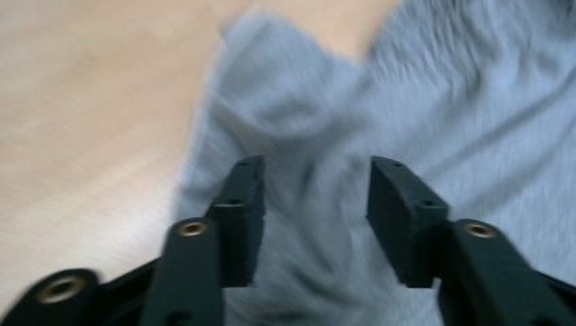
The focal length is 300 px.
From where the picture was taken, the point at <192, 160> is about 0.169 metres away.
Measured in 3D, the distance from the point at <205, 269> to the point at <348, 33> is 0.219 metres.
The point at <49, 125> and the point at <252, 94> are 0.125 metres apart.
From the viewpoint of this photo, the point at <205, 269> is 0.056 metres away.
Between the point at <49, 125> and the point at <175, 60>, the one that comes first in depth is the point at <49, 125>.
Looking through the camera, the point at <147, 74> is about 0.200 metres away.
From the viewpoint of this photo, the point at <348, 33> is 0.228 metres away.
